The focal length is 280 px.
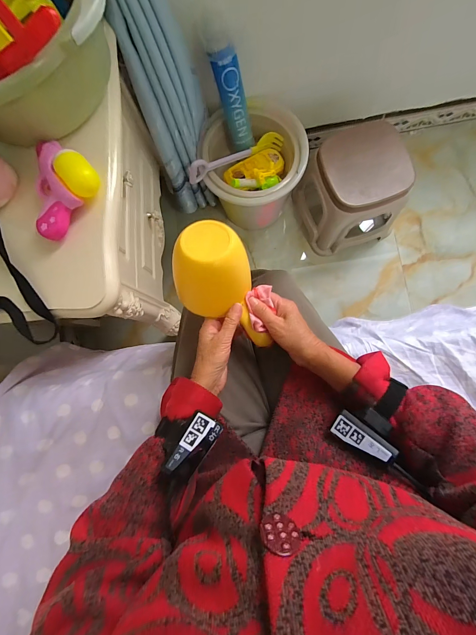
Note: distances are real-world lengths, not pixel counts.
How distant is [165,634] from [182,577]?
3.9cm

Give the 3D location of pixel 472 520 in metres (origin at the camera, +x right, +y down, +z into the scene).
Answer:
(0.194, 0.168, 0.227)

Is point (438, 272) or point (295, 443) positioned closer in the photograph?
point (295, 443)

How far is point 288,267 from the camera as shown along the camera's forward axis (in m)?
1.024

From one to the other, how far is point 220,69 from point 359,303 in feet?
2.511

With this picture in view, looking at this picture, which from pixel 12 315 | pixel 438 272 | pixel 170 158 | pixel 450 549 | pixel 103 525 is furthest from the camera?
pixel 438 272

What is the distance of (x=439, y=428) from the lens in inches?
10.94

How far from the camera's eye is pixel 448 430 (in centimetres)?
27.4

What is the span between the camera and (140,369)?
0.496 meters

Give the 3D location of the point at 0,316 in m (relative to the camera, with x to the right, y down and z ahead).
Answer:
(-0.357, -0.001, 0.420)

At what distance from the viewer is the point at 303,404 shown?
0.366 metres

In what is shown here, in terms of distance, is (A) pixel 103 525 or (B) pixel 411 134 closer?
(A) pixel 103 525

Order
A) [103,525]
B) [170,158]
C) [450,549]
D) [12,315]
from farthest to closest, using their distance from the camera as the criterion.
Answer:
[170,158] > [12,315] > [103,525] > [450,549]

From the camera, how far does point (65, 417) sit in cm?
46.2

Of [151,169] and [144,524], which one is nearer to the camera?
[144,524]

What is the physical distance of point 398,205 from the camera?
807 mm

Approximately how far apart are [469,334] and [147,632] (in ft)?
1.823

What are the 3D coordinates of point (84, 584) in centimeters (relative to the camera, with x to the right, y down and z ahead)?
(-12.7, 22.0, 22.7)

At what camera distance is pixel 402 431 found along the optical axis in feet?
0.959

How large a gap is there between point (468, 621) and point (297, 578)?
8.5 centimetres

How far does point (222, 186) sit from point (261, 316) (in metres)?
0.565

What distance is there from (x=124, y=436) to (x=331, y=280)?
0.807 meters

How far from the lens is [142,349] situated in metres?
0.586
